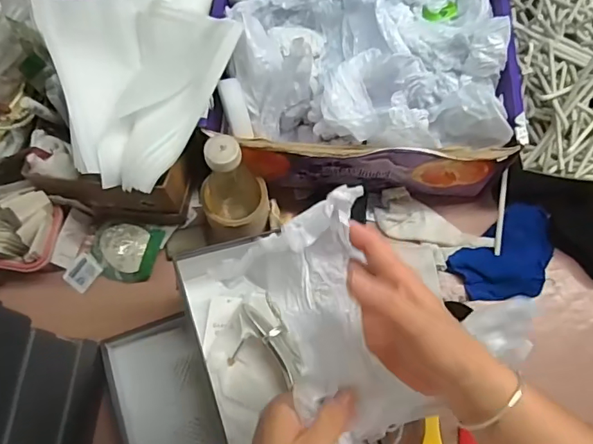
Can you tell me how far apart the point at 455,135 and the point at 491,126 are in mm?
55

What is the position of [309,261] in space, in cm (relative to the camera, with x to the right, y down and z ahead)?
(1.0, 3.0, 35.3)

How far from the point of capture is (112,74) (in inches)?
24.78

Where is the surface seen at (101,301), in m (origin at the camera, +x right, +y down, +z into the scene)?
(-0.264, 0.109, 0.658)

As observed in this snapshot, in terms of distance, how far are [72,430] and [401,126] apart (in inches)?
20.04

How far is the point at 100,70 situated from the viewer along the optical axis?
2.038ft

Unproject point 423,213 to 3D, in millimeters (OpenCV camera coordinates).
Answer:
(184, -10, 689)

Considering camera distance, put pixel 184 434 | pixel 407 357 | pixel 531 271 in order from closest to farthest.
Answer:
pixel 407 357 → pixel 184 434 → pixel 531 271

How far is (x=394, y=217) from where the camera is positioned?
69.2 cm

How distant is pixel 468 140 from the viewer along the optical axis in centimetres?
61.8

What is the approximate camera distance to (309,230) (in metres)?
0.339

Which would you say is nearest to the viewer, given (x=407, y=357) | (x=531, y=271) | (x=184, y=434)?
(x=407, y=357)

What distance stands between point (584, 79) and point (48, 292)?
0.767 m

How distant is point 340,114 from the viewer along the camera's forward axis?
583 mm

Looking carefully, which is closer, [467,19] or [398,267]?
[398,267]

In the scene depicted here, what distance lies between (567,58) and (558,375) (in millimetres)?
421

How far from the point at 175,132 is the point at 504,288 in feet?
1.556

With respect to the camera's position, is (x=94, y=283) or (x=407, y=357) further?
(x=94, y=283)

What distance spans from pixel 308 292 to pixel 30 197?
0.455m

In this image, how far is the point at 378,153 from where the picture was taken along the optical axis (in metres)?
0.601

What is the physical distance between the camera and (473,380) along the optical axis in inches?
12.49

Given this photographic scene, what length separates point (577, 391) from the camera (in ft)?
2.010

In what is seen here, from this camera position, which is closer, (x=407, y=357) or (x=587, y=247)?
(x=407, y=357)
